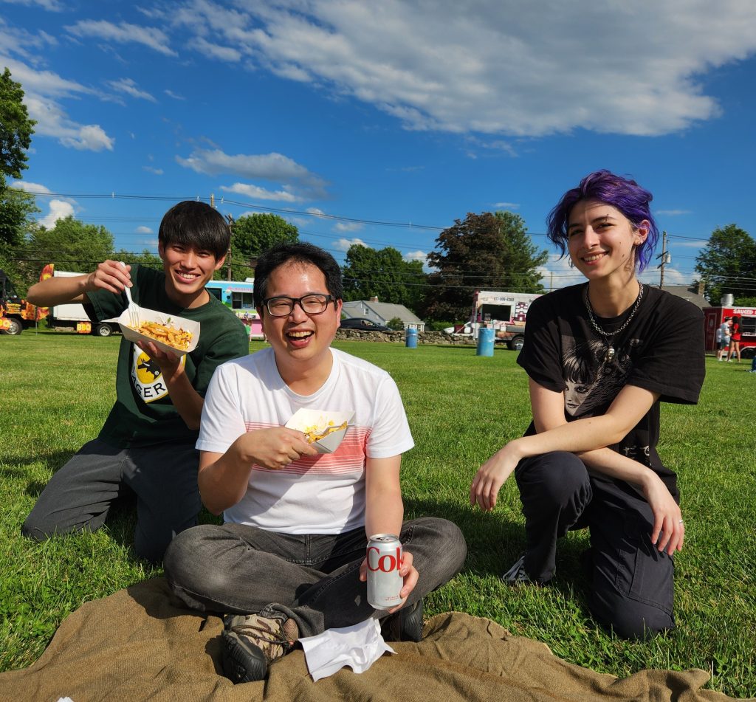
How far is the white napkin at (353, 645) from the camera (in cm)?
203.9
